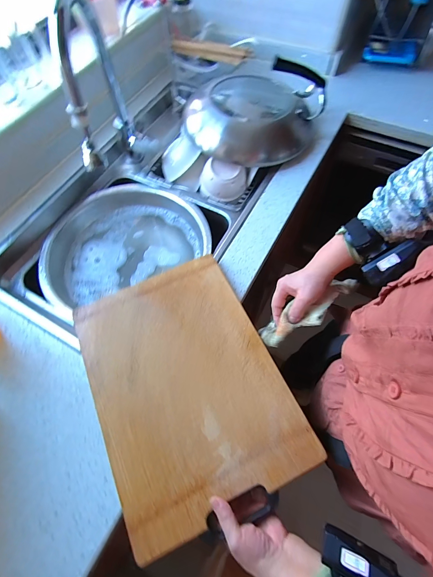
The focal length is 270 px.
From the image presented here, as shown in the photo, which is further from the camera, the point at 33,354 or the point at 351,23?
the point at 351,23

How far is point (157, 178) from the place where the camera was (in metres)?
0.713

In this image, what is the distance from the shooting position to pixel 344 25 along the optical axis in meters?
0.887

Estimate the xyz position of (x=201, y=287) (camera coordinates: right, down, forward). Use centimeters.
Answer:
(-2.7, -0.1, 48.8)

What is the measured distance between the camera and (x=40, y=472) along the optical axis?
384 mm

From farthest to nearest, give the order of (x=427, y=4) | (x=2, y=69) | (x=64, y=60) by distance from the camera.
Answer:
(x=427, y=4), (x=2, y=69), (x=64, y=60)

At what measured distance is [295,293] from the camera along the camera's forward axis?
433 millimetres

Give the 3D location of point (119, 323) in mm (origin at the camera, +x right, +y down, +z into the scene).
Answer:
(-164, 60, 459)

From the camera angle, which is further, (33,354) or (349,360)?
(33,354)

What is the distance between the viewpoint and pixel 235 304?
47.6 cm

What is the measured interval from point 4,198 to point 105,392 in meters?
0.500

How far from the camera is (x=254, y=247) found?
55.7 centimetres

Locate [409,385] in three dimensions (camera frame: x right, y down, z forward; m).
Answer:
(0.144, 0.073, 0.208)

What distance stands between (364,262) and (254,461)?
316mm

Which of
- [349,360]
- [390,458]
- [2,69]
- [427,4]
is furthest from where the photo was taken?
[427,4]

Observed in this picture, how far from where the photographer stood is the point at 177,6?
742 mm

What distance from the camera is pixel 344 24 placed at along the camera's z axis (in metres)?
0.886

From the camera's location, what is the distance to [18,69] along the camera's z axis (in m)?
0.574

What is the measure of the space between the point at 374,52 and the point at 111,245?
88.5 cm

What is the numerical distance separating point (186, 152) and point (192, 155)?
0.018m

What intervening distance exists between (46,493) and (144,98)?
98.2cm

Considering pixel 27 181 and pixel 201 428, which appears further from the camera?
pixel 27 181

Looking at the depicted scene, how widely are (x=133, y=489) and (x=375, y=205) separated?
1.629ft
